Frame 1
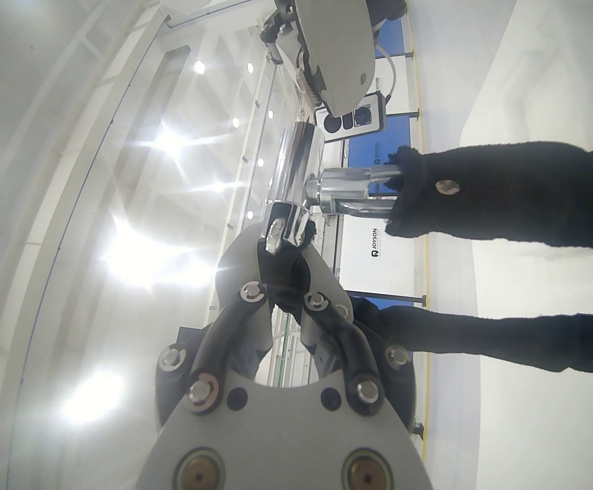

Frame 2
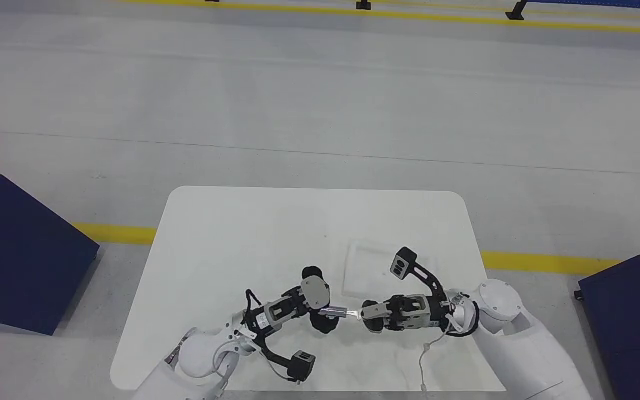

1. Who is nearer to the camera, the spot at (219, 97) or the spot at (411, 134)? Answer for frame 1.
The spot at (411, 134), I think.
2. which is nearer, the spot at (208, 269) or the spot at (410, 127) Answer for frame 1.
The spot at (410, 127) is in front.
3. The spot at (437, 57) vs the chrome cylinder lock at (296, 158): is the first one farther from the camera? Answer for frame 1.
Yes.
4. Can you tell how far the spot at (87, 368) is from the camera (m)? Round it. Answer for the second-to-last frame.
Roughly 3.2 m from the viewpoint.
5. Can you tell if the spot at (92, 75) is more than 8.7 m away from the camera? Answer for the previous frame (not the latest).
No.
